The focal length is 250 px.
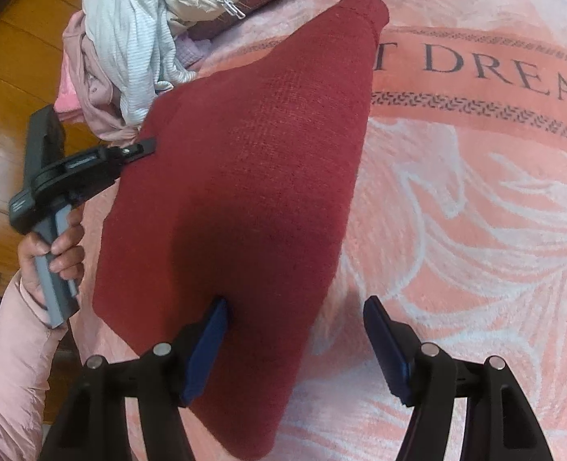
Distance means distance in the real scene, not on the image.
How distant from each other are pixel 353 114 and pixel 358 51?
0.05m

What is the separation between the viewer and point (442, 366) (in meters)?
0.06

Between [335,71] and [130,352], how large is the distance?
0.35 meters

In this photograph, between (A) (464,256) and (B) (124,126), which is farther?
(B) (124,126)

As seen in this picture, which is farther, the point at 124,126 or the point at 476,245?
the point at 124,126

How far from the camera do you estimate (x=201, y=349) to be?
84mm

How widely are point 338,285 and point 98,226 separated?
0.53 m

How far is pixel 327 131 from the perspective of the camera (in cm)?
12.4

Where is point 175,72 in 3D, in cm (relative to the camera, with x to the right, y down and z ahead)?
(-18.8, -27.0, 33.6)

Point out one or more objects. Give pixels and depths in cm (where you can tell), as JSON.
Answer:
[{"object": "pink blanket", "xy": [478, 217], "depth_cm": 10.4}, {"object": "dark red knitted garment", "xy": [255, 168]}]

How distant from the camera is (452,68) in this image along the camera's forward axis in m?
0.12

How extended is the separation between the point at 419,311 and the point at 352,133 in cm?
10.2

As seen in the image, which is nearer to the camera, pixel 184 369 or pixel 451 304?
pixel 184 369

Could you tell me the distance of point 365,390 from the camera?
11.2 cm

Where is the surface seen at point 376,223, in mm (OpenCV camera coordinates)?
(53, -4, 137)

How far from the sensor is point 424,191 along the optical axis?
125mm

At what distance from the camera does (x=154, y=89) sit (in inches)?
12.90

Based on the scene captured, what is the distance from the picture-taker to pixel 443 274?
0.11m
